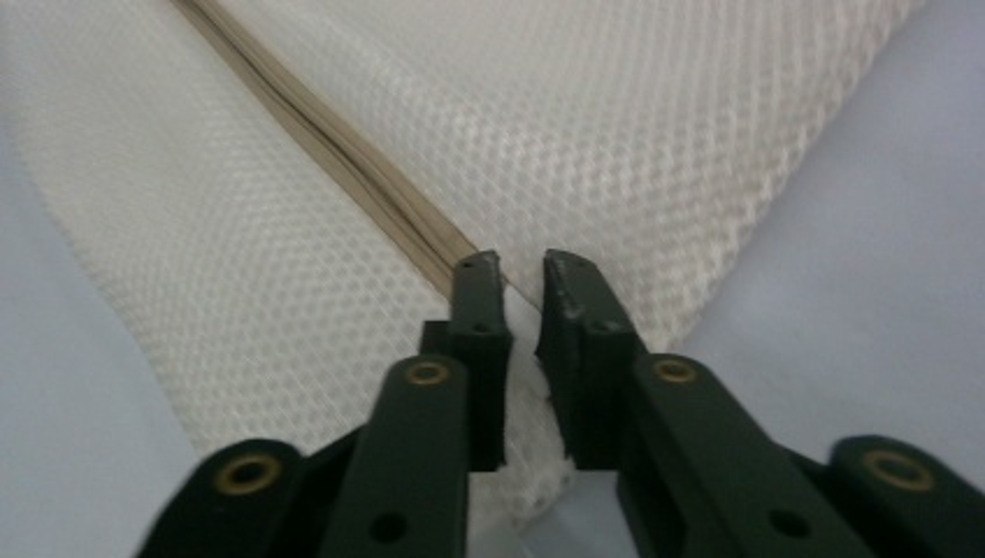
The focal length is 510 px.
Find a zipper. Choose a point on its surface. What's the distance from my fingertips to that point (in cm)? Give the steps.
Where the fingertips would meet: at (531, 308), depth ≈ 11.2 cm
Zipper: at (426, 235), depth ≈ 11.5 cm
Ahead = object depth − fingertip depth = 11.5 − 11.2 = 0.3 cm
Right of the fingertips ≈ -2.4 cm
Down from the fingertips ≈ -1.6 cm
Straight-line distance = √(ahead² + right² + down²) = √(0.3² + (-2.4)² + (-1.6)²) = 2.9 cm
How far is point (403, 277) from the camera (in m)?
0.109
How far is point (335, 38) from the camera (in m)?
0.161
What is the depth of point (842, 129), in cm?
11.5
